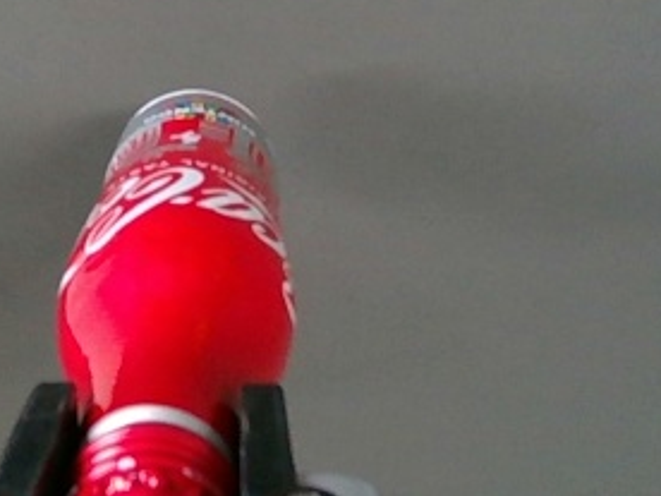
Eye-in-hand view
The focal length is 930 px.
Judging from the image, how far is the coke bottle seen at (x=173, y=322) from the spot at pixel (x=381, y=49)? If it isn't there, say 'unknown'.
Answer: A string stretched from the coke bottle seen at (x=173, y=322) to the spot at pixel (x=381, y=49) would measure 9.7 inches.
